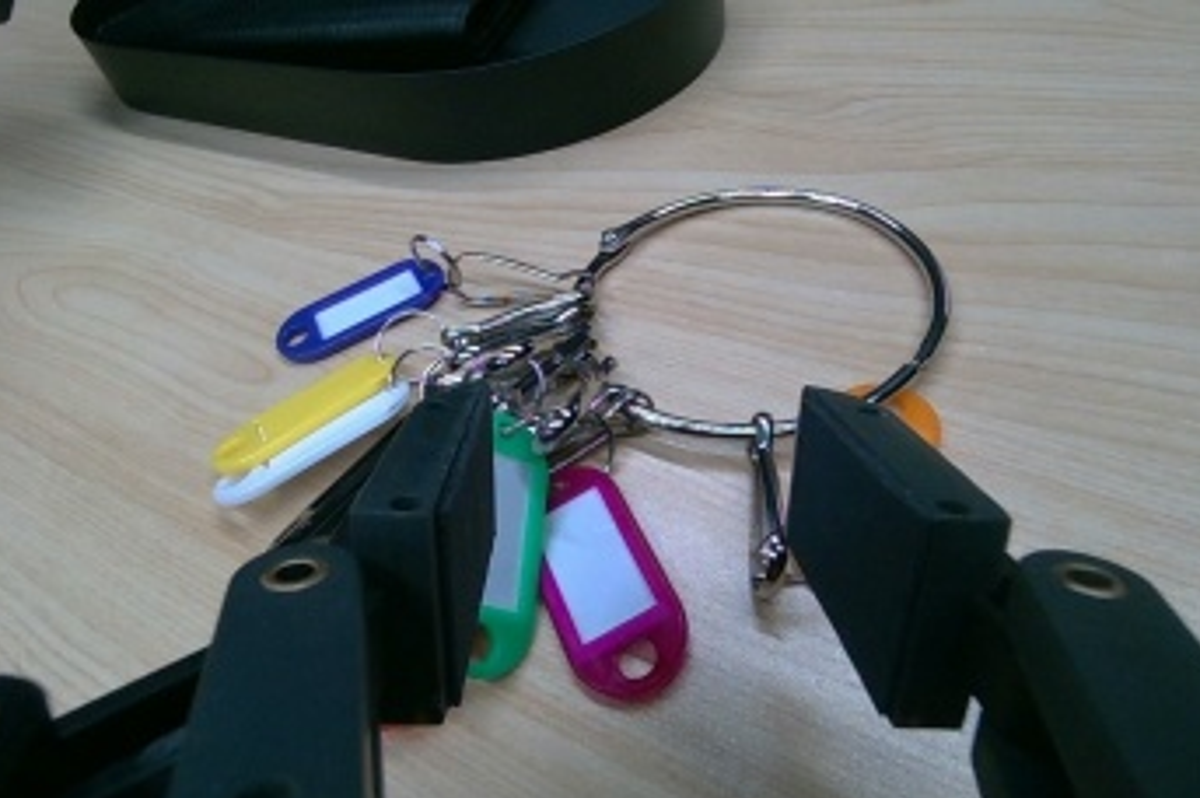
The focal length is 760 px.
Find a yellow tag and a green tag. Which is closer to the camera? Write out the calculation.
Yellow tag: at (334, 393), depth ~ 17.6 cm
Green tag: at (509, 600), depth ~ 13.4 cm
Comparison: 13.4 < 17.6
Closer: green tag
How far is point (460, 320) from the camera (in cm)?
19.6
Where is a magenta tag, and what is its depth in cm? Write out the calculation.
Position in the image: (617, 614)
Opposite edges: (552, 611), (655, 560)
Size in pixels = sqrt((655 - 552)**2 + (611 - 560)**2) = 115 px
Real size ~ 2.1 cm
Distance = focal length * real size / size in pixels = 760 * 2.1 / 115 = 13.9 cm
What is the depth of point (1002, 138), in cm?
20.7
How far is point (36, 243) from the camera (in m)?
0.26
